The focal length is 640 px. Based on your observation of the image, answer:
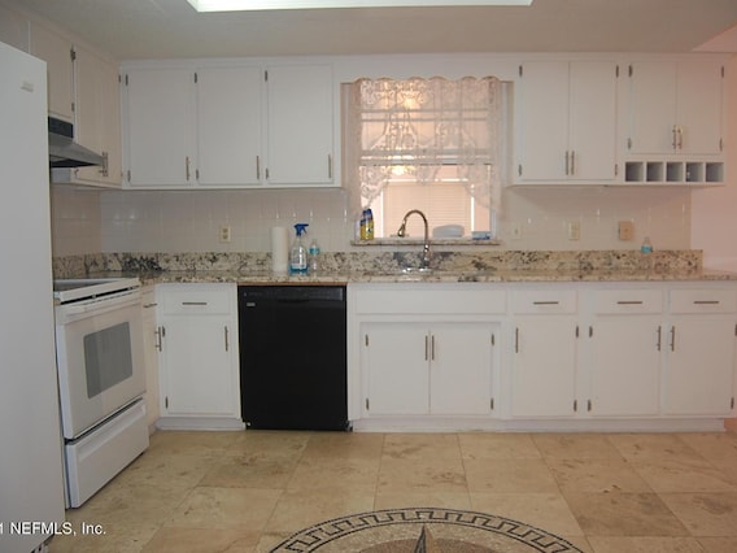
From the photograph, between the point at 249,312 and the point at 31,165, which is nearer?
the point at 31,165

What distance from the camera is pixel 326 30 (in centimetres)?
327

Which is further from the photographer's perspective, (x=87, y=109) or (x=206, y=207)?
(x=206, y=207)

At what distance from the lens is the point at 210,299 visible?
3640 mm

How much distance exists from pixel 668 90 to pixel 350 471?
9.26 feet

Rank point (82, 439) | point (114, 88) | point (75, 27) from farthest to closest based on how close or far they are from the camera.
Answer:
point (114, 88) > point (75, 27) > point (82, 439)

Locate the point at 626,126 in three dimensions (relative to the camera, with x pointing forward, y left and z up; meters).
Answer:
(3.74, -1.52, 0.88)

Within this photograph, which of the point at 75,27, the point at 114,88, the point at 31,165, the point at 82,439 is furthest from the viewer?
the point at 114,88

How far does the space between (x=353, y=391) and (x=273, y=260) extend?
3.30 feet

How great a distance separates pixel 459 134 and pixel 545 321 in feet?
4.33

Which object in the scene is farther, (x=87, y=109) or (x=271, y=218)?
(x=271, y=218)

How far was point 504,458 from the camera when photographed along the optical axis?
324 cm

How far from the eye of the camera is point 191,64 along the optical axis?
381 cm

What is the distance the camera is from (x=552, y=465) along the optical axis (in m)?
3.15

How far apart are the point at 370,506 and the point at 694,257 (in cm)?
274

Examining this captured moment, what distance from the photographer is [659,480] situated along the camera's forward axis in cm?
295

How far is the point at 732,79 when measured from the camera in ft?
13.3

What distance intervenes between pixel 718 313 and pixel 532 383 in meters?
1.10

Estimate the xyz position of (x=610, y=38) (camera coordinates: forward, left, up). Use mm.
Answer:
(3428, -1308, 1287)

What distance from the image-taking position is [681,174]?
12.4 feet

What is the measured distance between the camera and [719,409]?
3.56m

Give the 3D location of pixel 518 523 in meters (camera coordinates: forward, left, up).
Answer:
(2.55, -0.60, -0.99)

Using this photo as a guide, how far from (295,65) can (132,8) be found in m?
1.06
